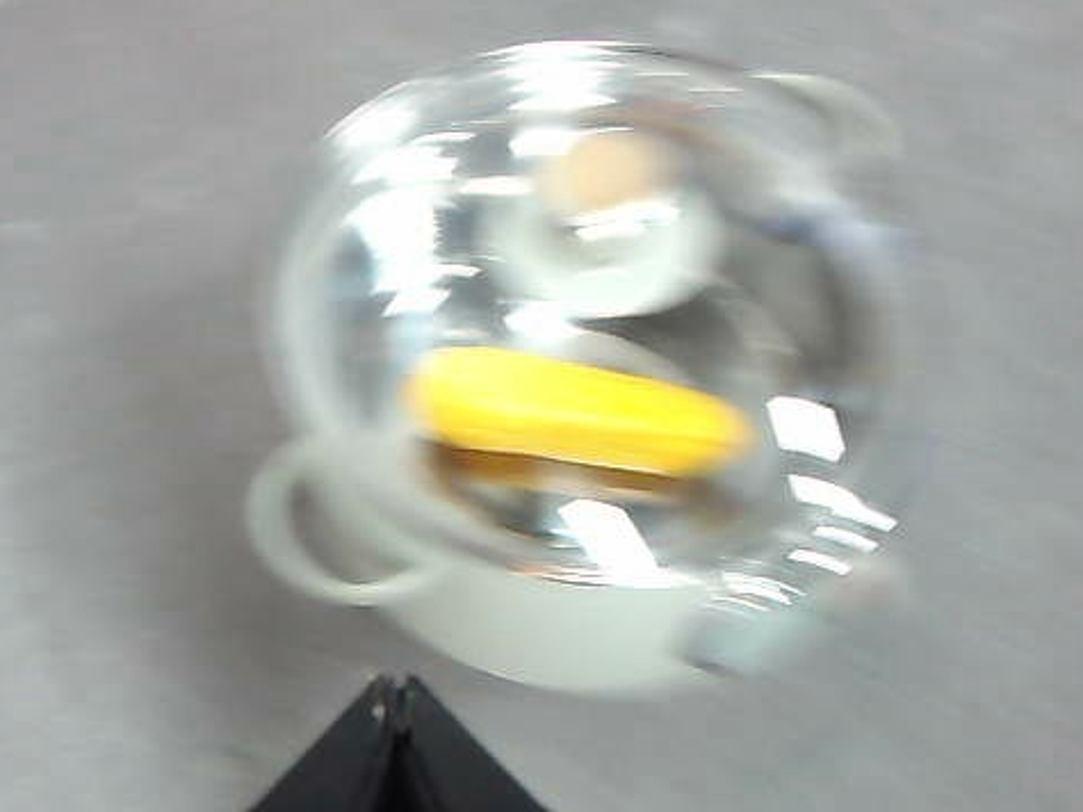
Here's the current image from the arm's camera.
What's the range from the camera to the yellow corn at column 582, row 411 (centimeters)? 41.8 centimeters
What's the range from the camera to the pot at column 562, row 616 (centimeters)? 36.3 centimeters
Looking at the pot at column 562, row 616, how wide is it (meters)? 0.221 meters
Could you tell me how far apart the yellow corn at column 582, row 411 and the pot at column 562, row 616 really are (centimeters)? 9.6 centimeters
